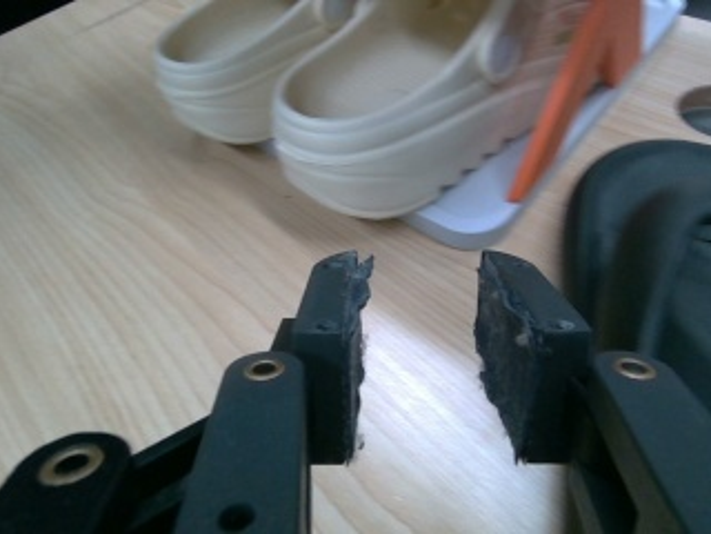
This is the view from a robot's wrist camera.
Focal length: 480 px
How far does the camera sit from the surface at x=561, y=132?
Somewhere near 22.4 cm.
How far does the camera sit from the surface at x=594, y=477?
Somewhere near 7.0 cm.
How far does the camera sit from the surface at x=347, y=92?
Somewhere near 24.6 cm.
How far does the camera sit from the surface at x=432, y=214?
Somewhere near 23.1 cm.
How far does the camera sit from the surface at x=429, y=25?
Somewhere near 27.0 cm.
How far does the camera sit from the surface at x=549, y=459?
Somewhere near 8.0 cm.
